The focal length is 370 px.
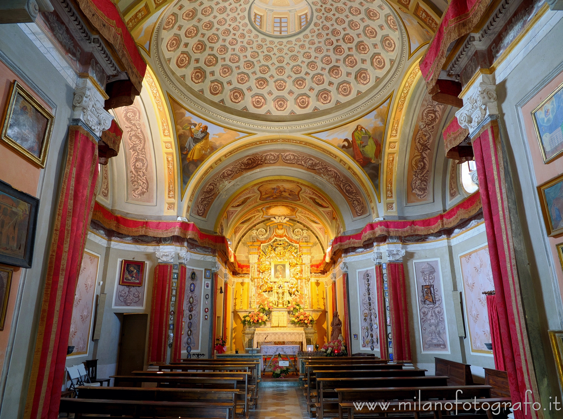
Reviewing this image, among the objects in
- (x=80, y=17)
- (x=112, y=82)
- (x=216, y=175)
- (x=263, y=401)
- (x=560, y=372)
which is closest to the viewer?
(x=560, y=372)

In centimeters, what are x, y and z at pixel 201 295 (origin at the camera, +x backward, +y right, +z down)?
(-1513, -327, 351)

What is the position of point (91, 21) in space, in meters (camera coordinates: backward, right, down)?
(-4.80, -2.46, -2.43)

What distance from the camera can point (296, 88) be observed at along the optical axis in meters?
14.2

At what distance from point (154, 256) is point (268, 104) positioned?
23.7ft

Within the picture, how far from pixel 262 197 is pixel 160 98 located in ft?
32.0

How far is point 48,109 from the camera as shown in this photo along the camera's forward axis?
15.2 ft

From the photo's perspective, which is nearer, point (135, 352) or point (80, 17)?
point (80, 17)

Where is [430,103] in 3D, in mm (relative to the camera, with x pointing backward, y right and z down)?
(-12047, 4823, -3443)

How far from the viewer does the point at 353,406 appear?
5445 millimetres

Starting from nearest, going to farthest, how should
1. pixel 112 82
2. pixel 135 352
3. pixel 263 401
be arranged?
pixel 112 82 → pixel 263 401 → pixel 135 352

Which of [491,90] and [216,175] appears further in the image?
[216,175]

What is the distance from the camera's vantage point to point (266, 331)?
21375 millimetres

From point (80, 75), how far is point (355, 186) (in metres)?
11.9

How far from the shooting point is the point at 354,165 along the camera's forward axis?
14.7 m

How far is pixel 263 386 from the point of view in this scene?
44.8 ft

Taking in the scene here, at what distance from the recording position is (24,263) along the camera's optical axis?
4027mm

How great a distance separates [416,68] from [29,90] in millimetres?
10361

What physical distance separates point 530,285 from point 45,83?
6430mm

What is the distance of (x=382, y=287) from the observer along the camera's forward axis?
13641 millimetres

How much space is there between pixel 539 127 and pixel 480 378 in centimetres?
850

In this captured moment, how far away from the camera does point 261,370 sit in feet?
51.0

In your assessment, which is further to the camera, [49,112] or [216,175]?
[216,175]
